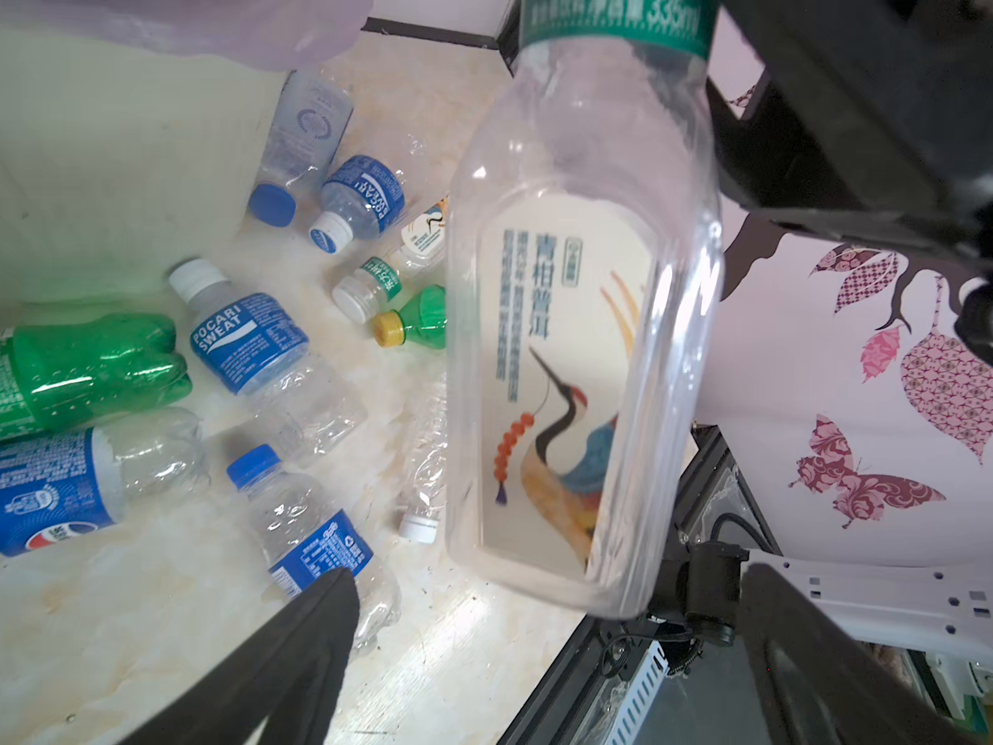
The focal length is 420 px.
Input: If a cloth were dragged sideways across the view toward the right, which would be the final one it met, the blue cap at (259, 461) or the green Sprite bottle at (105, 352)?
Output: The blue cap.
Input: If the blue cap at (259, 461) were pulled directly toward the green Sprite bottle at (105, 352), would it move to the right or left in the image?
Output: Left.
